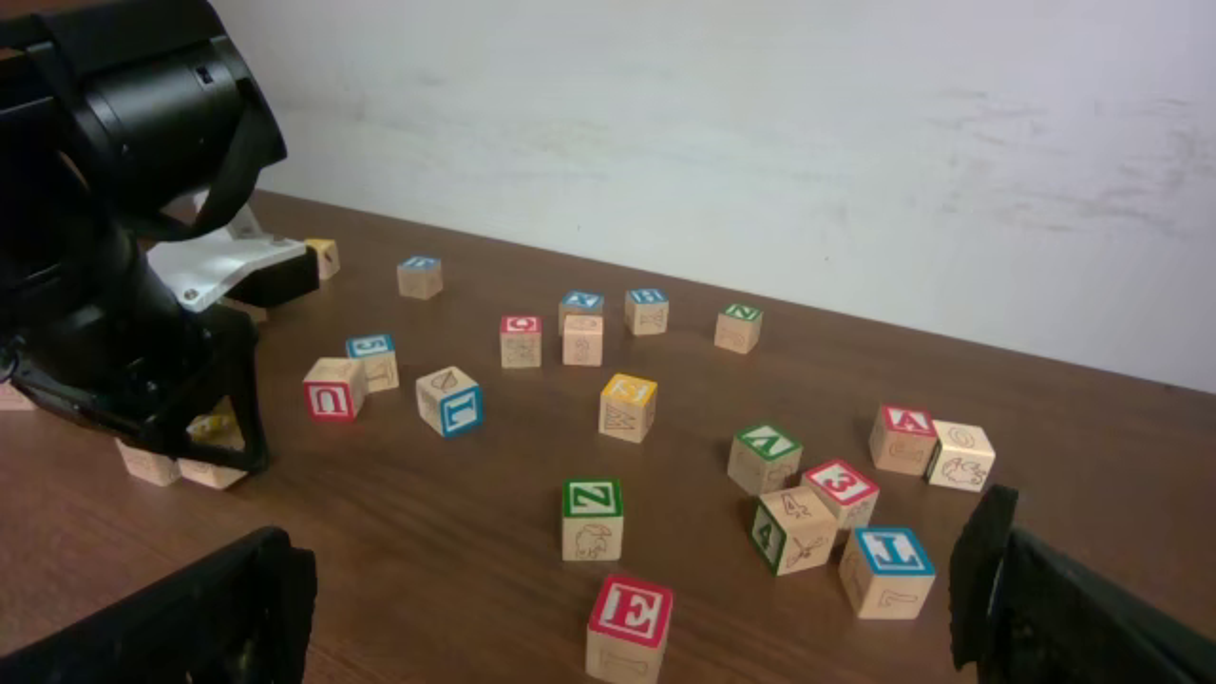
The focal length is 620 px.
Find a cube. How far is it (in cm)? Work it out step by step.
Position in the image: (888, 576)
Opposite edges: (840, 573), (933, 573)
Size in pixels = 933 - 840 = 93 px
Physical size: about 4.2 cm
Distance = focal length * physical size / size in pixels = 620 * 4.2 / 93 = 28.0 cm
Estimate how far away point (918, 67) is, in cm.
49.6
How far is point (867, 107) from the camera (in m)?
0.523
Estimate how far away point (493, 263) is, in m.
0.676
